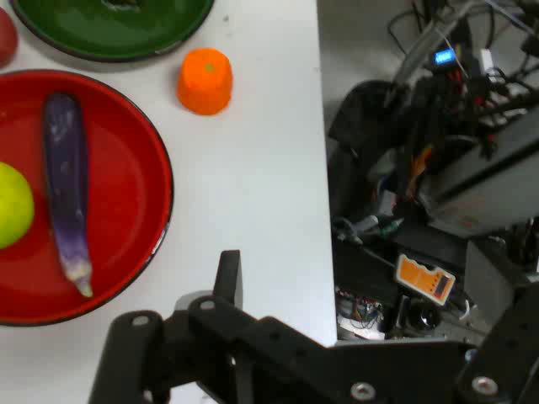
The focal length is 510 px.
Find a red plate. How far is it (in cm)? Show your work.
Position in the image: (127, 159)
Edges: (86, 77), (86, 313)
Span in the image = 313 - 77 = 236 px
Actual span ~ 22.3 cm
Distance from the camera = focal length * actual span / span in the image = 510 * 22.3 / 236 = 48.2 cm
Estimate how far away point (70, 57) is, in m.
0.538
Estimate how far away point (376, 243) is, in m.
0.931
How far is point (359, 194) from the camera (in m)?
0.979
